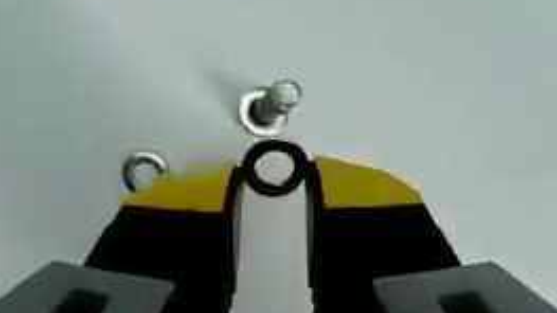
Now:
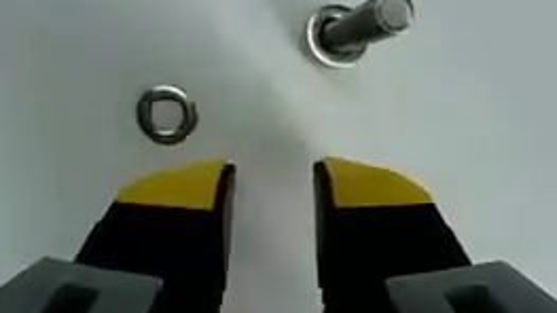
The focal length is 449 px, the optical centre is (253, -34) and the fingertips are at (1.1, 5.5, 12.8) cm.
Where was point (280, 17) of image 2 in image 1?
[221, 98]
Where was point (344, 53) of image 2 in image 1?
[268, 124]
